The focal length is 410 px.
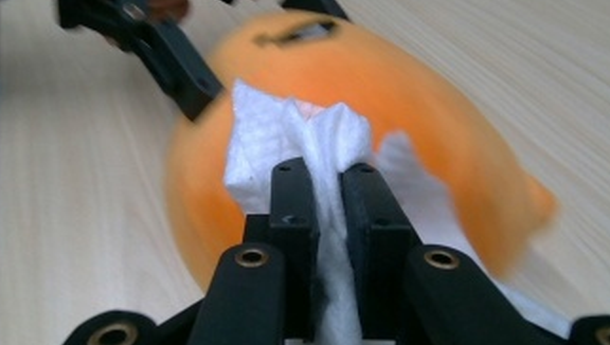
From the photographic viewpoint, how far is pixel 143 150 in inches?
9.58

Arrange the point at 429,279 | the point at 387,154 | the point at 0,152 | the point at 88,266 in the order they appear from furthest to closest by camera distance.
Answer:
the point at 0,152
the point at 88,266
the point at 387,154
the point at 429,279

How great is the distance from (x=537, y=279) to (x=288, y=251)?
15.8cm

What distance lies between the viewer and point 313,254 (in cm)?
7.8

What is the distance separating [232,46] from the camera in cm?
16.3

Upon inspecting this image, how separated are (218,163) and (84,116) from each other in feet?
0.656

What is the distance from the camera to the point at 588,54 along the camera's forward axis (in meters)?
0.291

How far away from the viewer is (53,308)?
0.182 metres

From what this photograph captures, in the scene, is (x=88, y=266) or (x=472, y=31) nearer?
(x=88, y=266)

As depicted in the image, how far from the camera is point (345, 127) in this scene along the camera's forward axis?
10.1 centimetres

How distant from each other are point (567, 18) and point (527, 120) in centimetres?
12.9

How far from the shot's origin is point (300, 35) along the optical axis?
160 millimetres

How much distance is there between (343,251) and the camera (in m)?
0.087

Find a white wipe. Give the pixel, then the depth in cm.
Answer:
(305, 148), 9.9 cm

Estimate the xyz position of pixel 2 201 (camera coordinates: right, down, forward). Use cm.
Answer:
(-17.0, 1.7, 22.1)

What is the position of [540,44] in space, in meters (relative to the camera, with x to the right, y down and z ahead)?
(0.168, -0.091, 0.300)

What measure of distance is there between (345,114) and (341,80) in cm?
2.5

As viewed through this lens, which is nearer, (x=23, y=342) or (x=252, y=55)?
(x=252, y=55)
